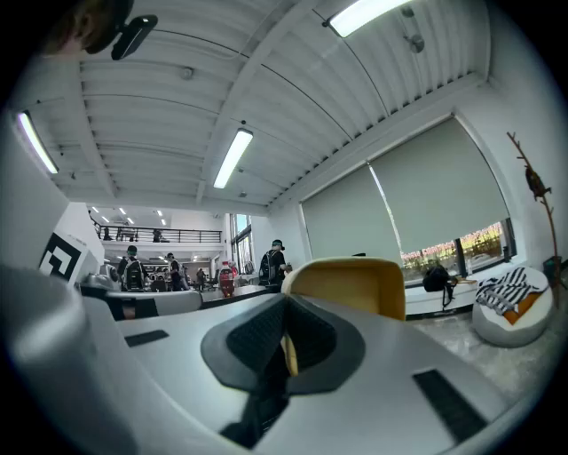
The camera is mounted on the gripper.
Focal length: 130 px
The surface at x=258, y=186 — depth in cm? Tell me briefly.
It's roughly 286 cm from the lens.
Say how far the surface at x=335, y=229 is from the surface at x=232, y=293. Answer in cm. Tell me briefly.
I get 228 cm.
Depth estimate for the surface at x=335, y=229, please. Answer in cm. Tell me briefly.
About 250 cm from the camera.
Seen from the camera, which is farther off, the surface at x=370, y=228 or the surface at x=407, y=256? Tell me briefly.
Probably the surface at x=370, y=228.
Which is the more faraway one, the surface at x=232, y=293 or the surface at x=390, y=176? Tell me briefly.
My answer is the surface at x=390, y=176.
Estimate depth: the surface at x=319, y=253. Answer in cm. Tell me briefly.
It's 272 cm away.
